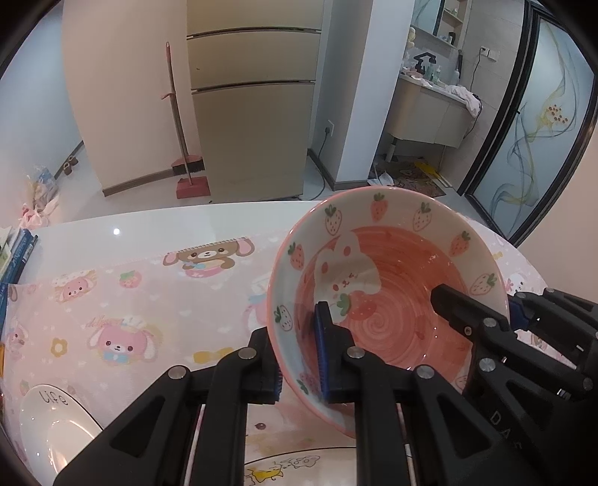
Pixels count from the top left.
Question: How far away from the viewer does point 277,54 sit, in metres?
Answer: Approx. 0.653 metres.

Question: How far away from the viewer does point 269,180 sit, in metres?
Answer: Approx. 1.179 metres.

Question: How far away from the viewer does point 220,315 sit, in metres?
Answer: Approx. 0.192 metres.

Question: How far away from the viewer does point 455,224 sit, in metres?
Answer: Approx. 0.109 metres.

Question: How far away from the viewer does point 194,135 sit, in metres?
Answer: Approx. 1.075 metres.

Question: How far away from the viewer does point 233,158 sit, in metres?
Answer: Approx. 1.006 metres.

